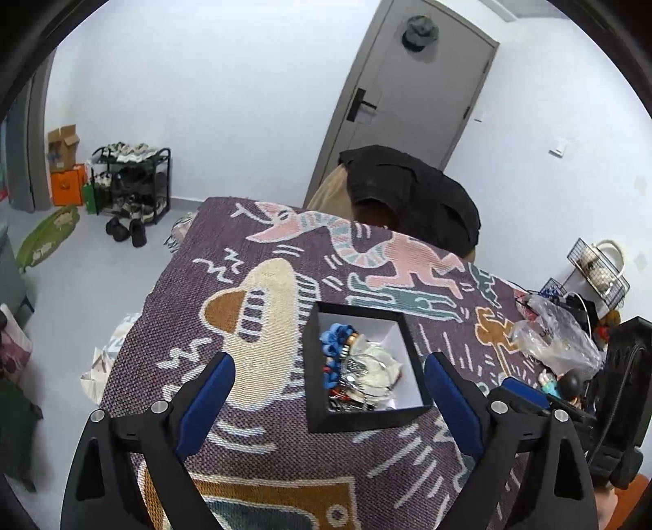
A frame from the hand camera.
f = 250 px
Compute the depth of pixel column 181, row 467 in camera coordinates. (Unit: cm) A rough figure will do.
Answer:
4 centimeters
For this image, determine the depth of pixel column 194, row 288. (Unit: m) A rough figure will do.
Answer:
0.27 meters
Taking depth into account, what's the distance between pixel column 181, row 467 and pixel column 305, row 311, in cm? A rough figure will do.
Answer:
27 centimeters
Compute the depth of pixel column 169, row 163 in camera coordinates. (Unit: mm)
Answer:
1316 millimeters
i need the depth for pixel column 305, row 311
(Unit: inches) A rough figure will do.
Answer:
12 inches
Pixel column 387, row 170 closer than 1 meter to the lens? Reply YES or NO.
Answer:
YES
